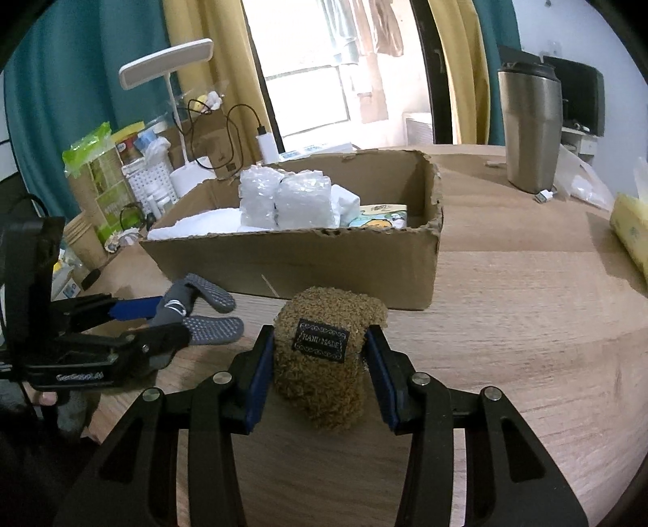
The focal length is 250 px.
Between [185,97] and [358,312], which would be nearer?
[358,312]

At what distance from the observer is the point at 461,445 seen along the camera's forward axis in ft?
0.270

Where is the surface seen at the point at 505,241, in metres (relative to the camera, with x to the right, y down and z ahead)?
(0.165, -0.022, 0.177)

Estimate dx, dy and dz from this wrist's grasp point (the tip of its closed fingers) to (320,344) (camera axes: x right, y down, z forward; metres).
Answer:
(-0.001, -0.001, -0.022)

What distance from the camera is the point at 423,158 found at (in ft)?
0.612

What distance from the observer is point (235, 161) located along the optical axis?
1.752 ft

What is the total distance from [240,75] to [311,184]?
0.564 metres

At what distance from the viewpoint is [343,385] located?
98 millimetres

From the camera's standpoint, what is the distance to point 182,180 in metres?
0.428

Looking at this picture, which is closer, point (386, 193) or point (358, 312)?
point (358, 312)

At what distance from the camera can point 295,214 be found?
14.7cm

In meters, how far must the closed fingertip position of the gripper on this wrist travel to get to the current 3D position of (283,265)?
0.048

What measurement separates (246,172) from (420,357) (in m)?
0.158

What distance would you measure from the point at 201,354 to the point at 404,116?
268.1cm

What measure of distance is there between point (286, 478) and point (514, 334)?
0.502 feet

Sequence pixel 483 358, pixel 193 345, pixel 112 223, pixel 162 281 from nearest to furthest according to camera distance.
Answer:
pixel 483 358 → pixel 193 345 → pixel 162 281 → pixel 112 223

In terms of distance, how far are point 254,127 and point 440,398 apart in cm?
65.3

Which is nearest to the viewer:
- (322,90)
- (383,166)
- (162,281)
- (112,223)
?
(383,166)

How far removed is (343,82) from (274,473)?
260.0 cm

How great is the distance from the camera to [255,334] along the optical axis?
0.554 feet

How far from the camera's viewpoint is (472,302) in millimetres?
144

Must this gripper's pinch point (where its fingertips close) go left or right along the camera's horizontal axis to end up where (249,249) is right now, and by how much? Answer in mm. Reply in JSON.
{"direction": "left", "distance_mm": 44}

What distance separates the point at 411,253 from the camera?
11.6cm

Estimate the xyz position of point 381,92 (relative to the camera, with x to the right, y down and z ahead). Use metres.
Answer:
(0.596, -1.687, 1.964)

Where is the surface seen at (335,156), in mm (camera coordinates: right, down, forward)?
(14, -102, 220)

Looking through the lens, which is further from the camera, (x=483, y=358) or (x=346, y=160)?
(x=346, y=160)

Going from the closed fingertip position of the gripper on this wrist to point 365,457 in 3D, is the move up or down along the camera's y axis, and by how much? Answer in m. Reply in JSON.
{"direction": "down", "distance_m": 0.056}
